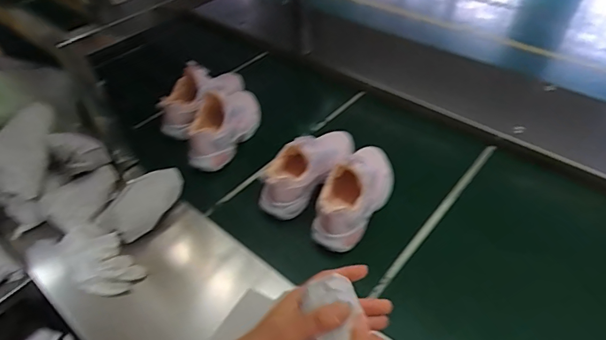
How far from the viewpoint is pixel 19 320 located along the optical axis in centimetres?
87.5

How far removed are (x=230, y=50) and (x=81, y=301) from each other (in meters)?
0.96

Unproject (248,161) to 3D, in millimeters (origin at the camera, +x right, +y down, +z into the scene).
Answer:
(-108, -18, 809)

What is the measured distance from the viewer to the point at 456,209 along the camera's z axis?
685 millimetres

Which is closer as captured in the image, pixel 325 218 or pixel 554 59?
pixel 325 218

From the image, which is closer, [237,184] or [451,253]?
[451,253]

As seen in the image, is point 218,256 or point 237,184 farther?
point 237,184

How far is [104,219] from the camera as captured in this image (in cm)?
62.8

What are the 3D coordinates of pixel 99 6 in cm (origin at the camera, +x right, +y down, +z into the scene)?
(-32.6, -26.4, 65.5)

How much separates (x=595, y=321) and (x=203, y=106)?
2.350 ft

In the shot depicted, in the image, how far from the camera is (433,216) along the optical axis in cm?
69.2

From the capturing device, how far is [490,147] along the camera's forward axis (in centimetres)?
79.8

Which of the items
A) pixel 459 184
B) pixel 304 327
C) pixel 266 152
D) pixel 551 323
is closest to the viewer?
pixel 304 327

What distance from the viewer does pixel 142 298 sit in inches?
22.96

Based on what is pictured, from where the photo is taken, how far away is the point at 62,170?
0.66 meters

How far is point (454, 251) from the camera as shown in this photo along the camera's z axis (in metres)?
0.61

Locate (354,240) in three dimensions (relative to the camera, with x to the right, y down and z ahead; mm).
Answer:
(81, 112, 645)

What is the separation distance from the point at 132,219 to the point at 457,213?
0.52m

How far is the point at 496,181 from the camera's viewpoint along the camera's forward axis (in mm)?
707

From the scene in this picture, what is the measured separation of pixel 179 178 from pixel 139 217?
0.305ft

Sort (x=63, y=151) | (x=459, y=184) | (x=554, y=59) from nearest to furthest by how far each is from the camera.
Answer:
1. (x=63, y=151)
2. (x=459, y=184)
3. (x=554, y=59)

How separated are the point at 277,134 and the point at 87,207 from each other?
1.230ft

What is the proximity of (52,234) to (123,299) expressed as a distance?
185mm
